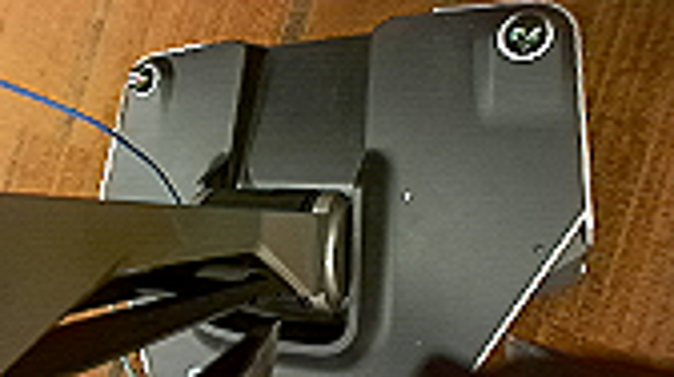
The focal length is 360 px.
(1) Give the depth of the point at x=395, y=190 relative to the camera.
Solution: Approximately 404 millimetres.
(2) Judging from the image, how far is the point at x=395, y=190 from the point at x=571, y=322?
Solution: Estimated: 424 millimetres.
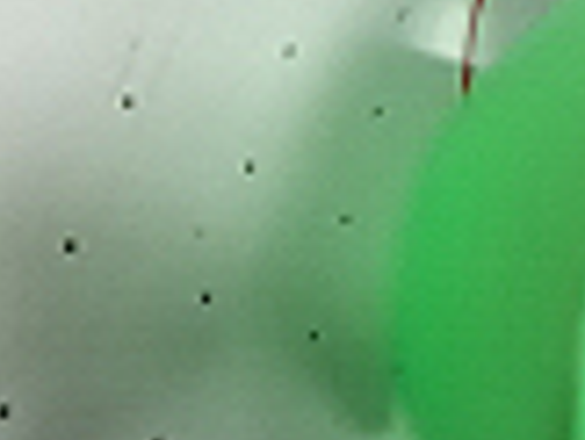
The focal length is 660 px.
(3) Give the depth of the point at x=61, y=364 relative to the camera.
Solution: Approximately 102 millimetres.
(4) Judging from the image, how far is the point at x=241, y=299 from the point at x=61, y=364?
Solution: Estimated: 33 millimetres.
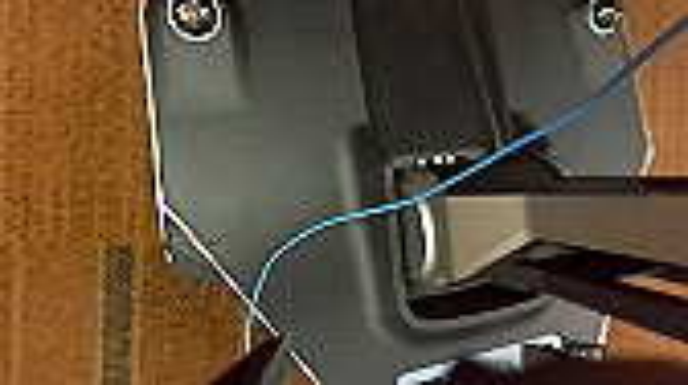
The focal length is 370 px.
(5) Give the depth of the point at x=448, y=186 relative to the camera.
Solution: Approximately 332 millimetres.
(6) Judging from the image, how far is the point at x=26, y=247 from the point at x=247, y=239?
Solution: Estimated: 466 millimetres.
